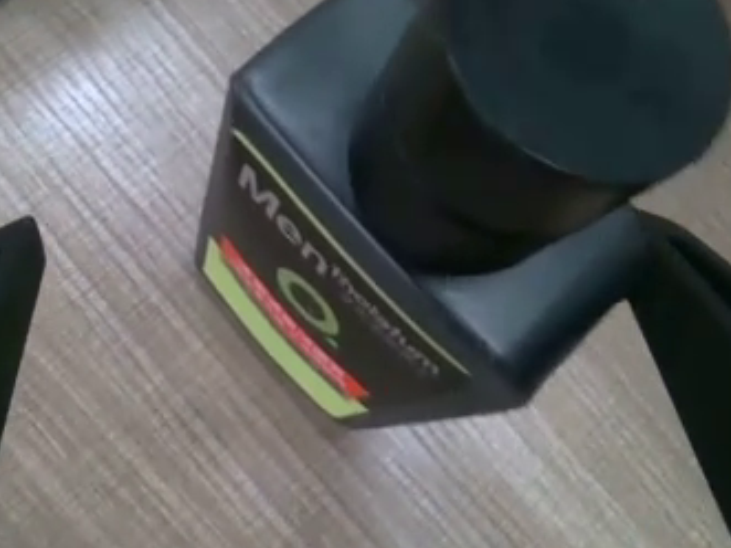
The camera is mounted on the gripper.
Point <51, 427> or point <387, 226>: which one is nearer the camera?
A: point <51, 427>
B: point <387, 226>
B
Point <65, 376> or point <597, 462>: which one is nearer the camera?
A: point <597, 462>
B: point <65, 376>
B
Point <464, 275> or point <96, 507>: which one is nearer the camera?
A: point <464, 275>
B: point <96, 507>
A
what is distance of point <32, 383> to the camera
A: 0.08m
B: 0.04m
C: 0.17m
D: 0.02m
C
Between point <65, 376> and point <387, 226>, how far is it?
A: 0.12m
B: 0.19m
A
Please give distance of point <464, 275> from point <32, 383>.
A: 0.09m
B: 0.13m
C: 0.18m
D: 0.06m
B
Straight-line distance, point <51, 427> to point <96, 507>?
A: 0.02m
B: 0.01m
A
